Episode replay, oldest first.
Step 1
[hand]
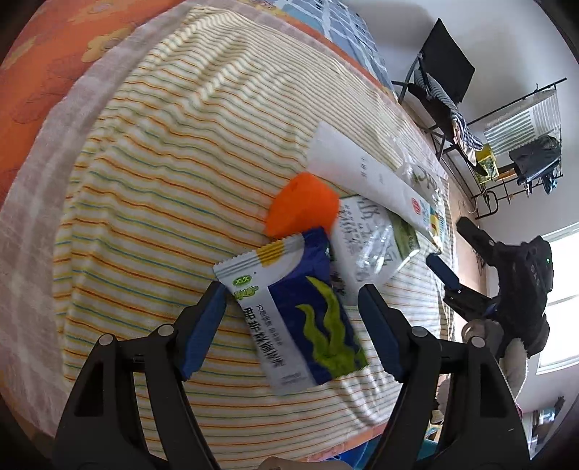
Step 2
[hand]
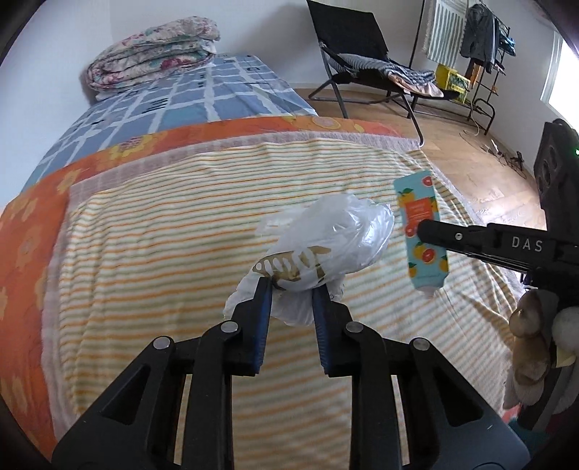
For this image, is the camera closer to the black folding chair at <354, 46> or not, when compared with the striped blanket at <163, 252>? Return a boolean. false
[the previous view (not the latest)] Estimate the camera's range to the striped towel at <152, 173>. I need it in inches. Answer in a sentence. Its depth is about 4.3 inches.
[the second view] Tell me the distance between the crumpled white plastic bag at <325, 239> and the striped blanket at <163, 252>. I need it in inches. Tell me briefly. About 6.3 inches, straight-line.
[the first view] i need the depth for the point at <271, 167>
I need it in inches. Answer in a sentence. Its depth is about 6.2 inches.
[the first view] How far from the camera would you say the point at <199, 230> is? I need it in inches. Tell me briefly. About 4.7 inches.
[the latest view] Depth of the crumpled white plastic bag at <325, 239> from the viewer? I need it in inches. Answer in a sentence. It's 4.5 inches away.
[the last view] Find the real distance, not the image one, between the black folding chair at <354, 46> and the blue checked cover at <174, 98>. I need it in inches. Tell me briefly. About 45.7 inches, straight-line.
